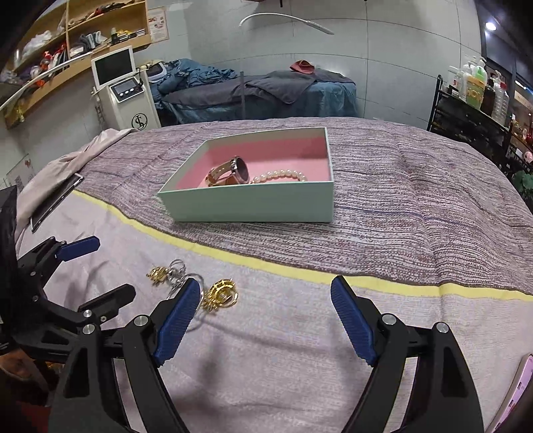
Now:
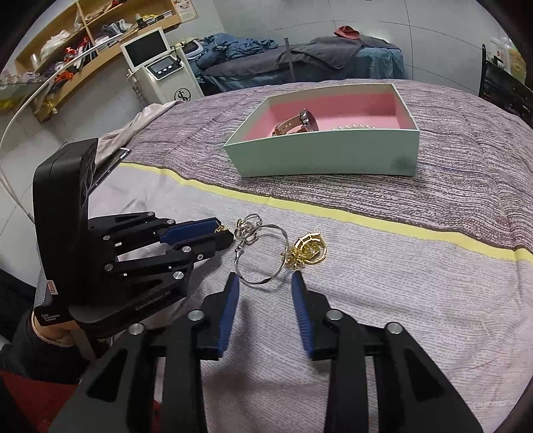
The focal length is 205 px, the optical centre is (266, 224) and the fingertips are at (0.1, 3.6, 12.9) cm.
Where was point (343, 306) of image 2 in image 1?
[249, 345]
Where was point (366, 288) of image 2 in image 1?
[270, 331]
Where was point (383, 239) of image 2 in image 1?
[291, 286]
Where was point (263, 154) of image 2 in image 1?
[192, 203]
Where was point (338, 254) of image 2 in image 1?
[247, 299]
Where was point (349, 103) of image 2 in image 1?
[283, 147]
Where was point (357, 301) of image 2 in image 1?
[262, 341]
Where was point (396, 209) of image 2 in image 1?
[307, 256]
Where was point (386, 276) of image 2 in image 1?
[289, 320]
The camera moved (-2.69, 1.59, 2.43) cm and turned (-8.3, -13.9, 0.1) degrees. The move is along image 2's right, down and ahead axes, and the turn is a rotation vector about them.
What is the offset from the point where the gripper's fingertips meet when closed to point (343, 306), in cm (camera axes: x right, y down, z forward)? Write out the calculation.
In image 1: (249, 345)
Lens distortion: too large to triangulate
Depth: about 11.2 cm
Right of the camera: about 4.7 cm
Down from the camera: about 5.1 cm
From the fingertips = (right, down, depth) - fingertips = (4.7, 5.1, 11.2) - (0.1, 3.6, 12.9) = (4.6, 1.5, -1.7) cm
Would the fingertips close on that exact spot? maybe
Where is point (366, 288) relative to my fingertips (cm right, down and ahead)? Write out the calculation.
In image 1: (270, 331)
Lens distortion: too large to triangulate
Depth: about 11.2 cm
Right of the camera: about 6.2 cm
Down from the camera: about 4.0 cm
From the fingertips = (right, down, depth) - fingertips = (6.2, 4.0, 11.2) - (0.1, 3.6, 12.9) = (6.1, 0.4, -1.7) cm
Would the fingertips close on that exact spot? no
